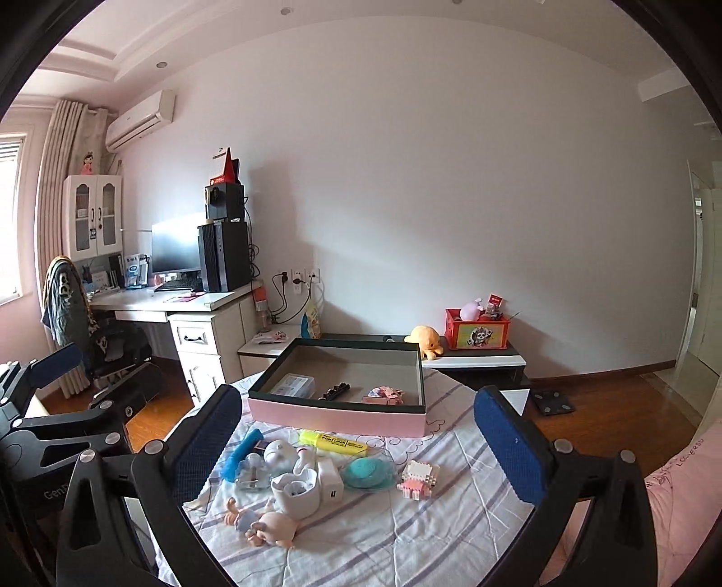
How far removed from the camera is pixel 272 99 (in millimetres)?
1314

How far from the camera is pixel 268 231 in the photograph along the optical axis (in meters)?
1.528

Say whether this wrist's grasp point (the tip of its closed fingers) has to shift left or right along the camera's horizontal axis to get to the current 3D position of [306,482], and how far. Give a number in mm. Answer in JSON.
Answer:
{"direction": "left", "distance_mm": 55}

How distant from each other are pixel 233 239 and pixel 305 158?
0.610 m

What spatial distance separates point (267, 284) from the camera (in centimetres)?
159.1

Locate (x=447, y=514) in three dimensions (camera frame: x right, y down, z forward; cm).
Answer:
(10.1, 22.6, 23.2)

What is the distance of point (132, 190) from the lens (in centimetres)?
158.3

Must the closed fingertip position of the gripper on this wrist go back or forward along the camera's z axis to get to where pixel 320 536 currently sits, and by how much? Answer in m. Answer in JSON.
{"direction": "forward", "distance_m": 0.086}

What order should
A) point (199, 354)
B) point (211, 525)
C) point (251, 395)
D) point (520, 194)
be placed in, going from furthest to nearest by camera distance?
point (520, 194) > point (199, 354) > point (251, 395) > point (211, 525)

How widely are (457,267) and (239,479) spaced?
4.695 ft

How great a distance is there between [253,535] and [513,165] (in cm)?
180.1

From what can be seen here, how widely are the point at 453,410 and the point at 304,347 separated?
13.61 inches

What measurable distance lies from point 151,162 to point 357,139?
64.02 inches

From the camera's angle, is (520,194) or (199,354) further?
(520,194)

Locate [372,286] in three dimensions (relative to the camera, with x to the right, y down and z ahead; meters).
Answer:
(0.093, -0.127, 1.532)

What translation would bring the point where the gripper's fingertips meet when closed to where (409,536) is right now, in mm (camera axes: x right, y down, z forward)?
(54, 196, 83)

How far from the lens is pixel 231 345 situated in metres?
1.274

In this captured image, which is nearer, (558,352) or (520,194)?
(520,194)

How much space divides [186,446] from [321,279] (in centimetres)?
151.8

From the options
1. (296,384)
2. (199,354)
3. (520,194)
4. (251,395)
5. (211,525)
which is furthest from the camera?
(520,194)

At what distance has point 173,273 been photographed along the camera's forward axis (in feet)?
5.401

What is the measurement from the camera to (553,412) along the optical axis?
1.253 meters

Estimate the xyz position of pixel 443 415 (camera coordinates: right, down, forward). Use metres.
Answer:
(0.143, 0.171, 0.414)

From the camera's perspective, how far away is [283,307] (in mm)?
1607

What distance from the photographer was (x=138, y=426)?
3.901 feet

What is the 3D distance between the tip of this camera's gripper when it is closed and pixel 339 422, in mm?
288

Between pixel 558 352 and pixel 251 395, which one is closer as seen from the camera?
pixel 251 395
